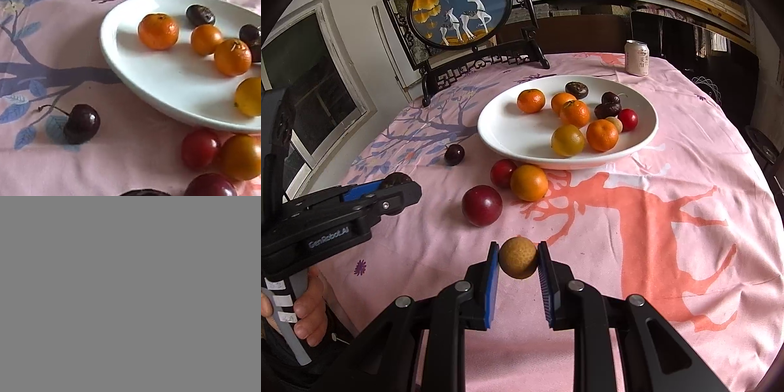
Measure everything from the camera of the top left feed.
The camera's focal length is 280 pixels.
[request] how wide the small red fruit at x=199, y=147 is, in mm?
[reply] The breadth of the small red fruit at x=199, y=147 is about 28 millimeters.
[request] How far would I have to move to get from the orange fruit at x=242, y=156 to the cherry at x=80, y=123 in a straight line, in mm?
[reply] In the real scene, the orange fruit at x=242, y=156 and the cherry at x=80, y=123 are separated by 126 millimeters, point to point.
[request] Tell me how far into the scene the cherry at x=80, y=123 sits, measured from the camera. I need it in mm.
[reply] The camera is separated from the cherry at x=80, y=123 by 217 millimeters.
